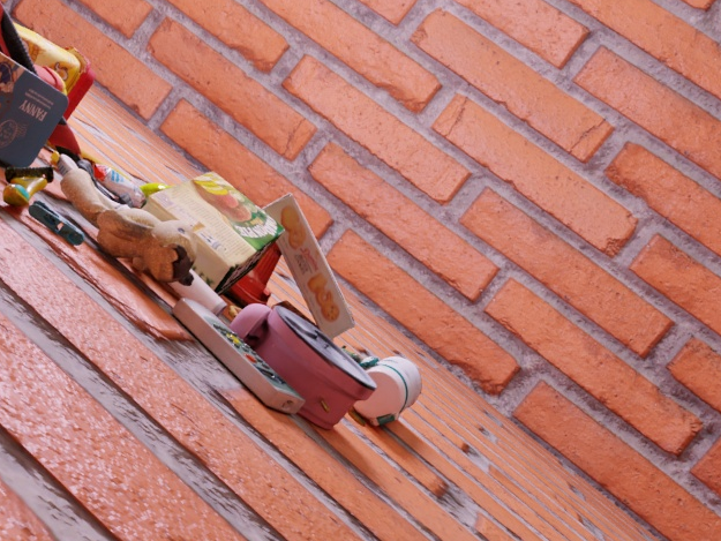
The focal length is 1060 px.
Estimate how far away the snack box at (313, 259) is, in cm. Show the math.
Edge pixels: (277, 198), (342, 333)
Real size across the line of sight ≈ 19.0 cm
Size in the image = √((342 − 277)² + (333 − 198)²) = 150 px
Depth = focal length × real size / size in the image = 1060 × 19.0 / 150 = 134.3 cm
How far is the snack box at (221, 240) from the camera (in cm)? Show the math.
Edge pixels: (156, 190), (240, 278)
Real size across the line of sight ≈ 13.1 cm
Size in the image = √((240 − 156)² + (278 − 190)²) = 122 px
Depth = focal length × real size / size in the image = 1060 × 13.1 / 122 = 113.8 cm
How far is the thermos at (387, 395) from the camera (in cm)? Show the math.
Edge pixels: (385, 357), (385, 424)
Real size across the line of sight ≈ 7.8 cm
Size in the image = 424 − 357 = 67 px
Depth = focal length × real size / size in the image = 1060 × 7.8 / 67 = 123.4 cm
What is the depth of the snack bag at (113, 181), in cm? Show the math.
Edge pixels: (92, 162), (142, 205)
Real size across the line of sight ≈ 8.4 cm
Size in the image = √((142 − 92)² + (205 − 162)²) = 66 px
Depth = focal length × real size / size in the image = 1060 × 8.4 / 66 = 134.9 cm
